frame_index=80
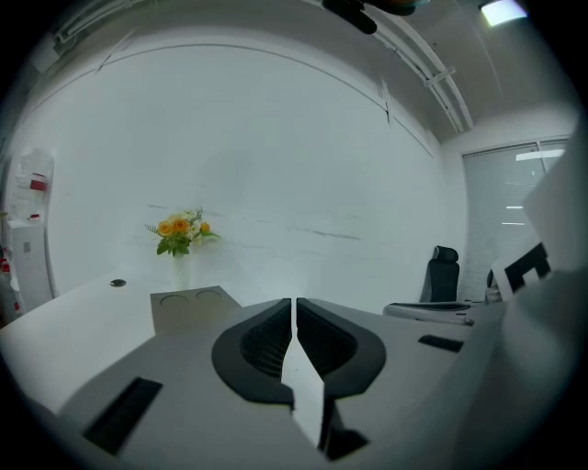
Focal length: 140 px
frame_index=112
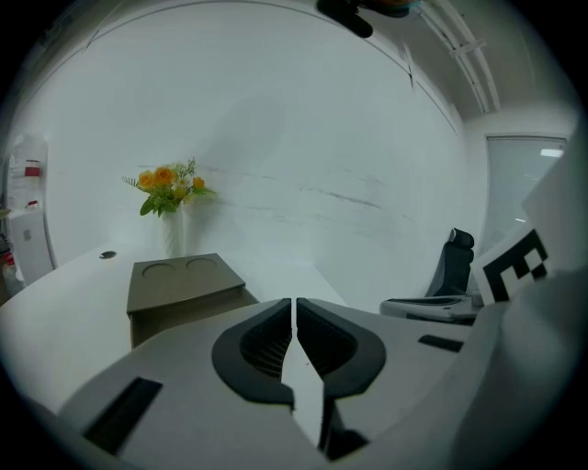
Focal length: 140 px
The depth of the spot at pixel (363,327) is 0.061 m.
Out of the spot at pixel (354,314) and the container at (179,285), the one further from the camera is the container at (179,285).
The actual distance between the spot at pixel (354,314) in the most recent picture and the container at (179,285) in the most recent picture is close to 0.308 m.
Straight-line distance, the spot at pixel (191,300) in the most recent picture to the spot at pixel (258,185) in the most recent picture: 0.368 m.
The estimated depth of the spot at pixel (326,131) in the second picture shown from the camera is 0.441 m.
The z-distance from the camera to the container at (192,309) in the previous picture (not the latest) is 0.288 m.
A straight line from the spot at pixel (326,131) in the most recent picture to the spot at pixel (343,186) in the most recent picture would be 0.219 m long.
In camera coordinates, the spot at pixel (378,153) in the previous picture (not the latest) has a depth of 0.732 m.
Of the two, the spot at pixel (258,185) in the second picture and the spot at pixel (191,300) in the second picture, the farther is the spot at pixel (258,185) in the second picture.
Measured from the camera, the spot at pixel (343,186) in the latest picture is 0.510 m away.
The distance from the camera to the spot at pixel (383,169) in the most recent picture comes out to 0.539 m.
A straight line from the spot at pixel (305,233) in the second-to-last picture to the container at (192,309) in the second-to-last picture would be 0.491 m long.
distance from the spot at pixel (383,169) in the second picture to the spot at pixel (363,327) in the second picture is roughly 0.700 m
